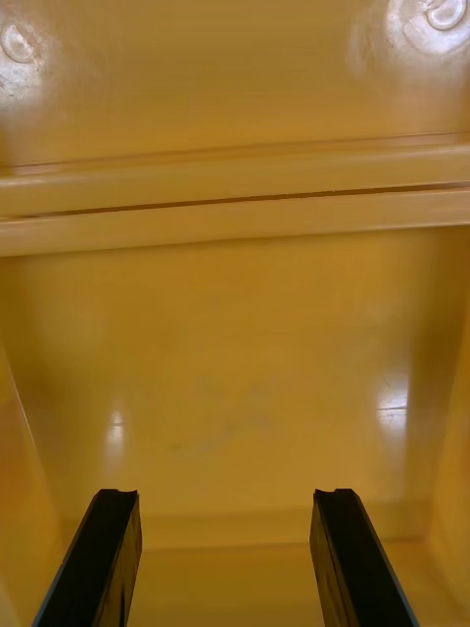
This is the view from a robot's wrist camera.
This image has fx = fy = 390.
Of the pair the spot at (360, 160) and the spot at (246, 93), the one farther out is the spot at (246, 93).
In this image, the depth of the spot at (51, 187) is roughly 154 millimetres.
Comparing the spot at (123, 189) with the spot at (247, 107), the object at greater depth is the spot at (247, 107).
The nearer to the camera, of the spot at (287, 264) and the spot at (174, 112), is the spot at (174, 112).
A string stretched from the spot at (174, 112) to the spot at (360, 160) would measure 104 millimetres.
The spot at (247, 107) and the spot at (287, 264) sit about 88 millimetres from each other.
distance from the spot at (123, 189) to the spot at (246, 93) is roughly 92 millimetres
